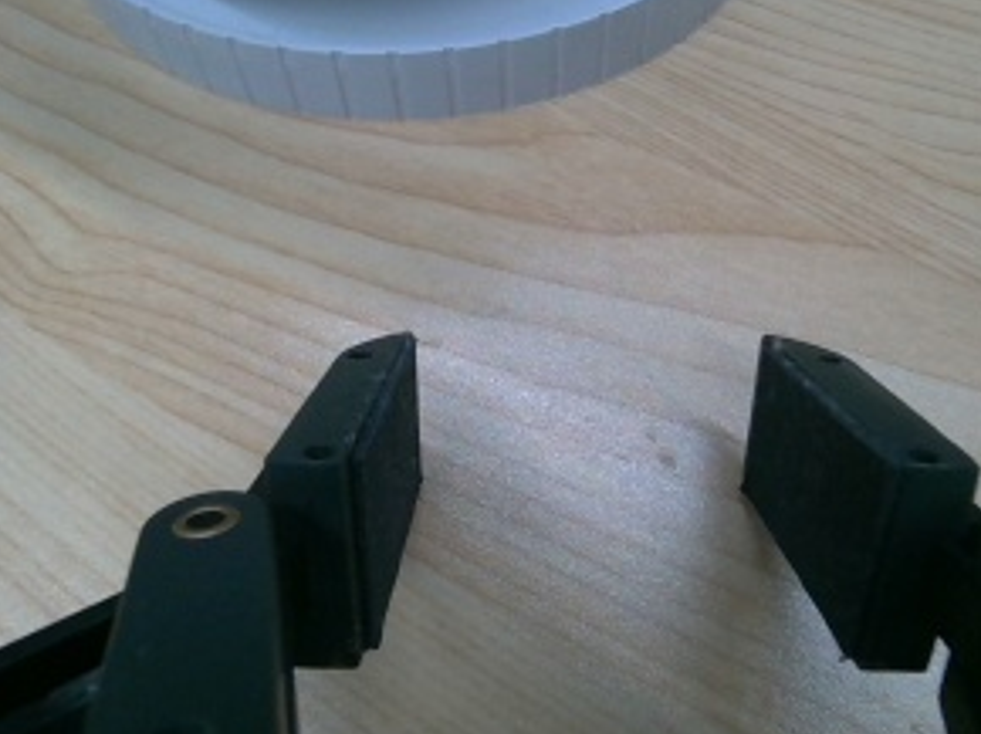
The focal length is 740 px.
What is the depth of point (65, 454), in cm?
11.0
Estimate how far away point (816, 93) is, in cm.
14.7
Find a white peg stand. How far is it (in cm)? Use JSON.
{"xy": [400, 38], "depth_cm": 13.3}
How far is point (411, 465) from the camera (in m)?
0.099
